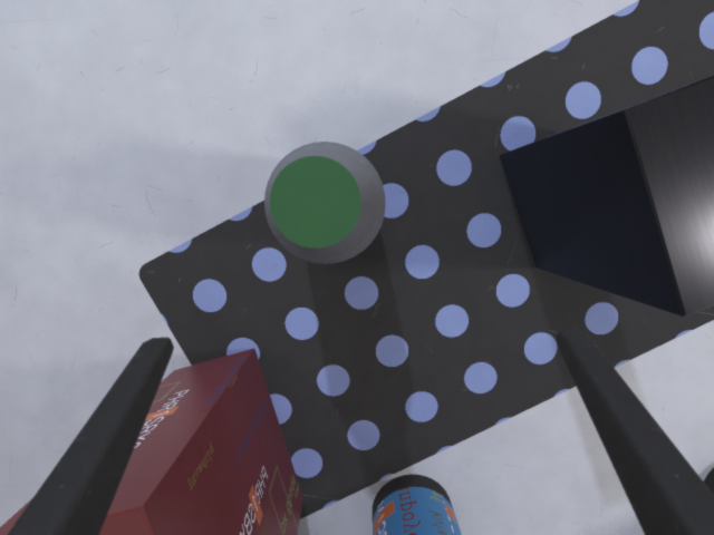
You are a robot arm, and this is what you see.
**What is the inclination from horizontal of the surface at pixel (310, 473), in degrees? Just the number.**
0

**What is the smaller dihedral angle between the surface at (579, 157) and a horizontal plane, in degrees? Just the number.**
90

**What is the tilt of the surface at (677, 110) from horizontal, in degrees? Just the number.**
0

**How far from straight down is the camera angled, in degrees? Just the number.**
8

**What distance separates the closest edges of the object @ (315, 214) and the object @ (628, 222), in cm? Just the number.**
9

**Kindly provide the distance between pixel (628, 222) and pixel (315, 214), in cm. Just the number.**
13

